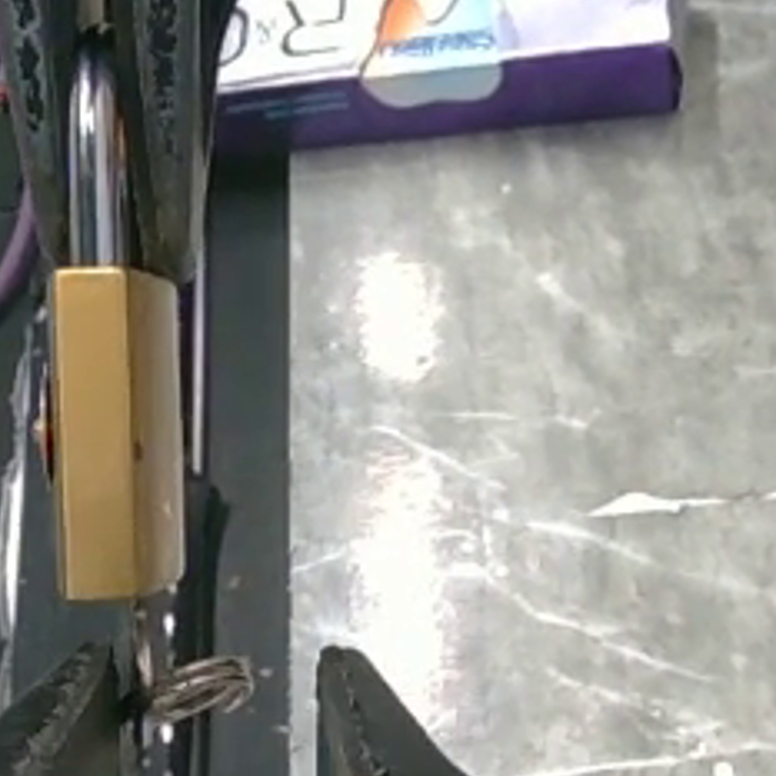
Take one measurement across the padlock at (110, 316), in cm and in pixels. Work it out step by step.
Real size ≈ 5.3 cm
Opposite edges: (101, 47), (120, 597)
Apparent size = sqrt((120 - 101)^2 + (597 - 47)^2) = 550 px
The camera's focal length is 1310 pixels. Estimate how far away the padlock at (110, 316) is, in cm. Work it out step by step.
Distance = focal length * real size / apparent size = 1310 * 5.3 / 550 = 12.6 cm
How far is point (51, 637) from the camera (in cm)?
46.4
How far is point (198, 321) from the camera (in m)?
0.492
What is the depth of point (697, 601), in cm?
39.7
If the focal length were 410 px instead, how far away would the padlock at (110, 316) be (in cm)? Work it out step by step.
Distance = focal length * real size / apparent size = 410 * 5.3 / 550 = 4.0 cm
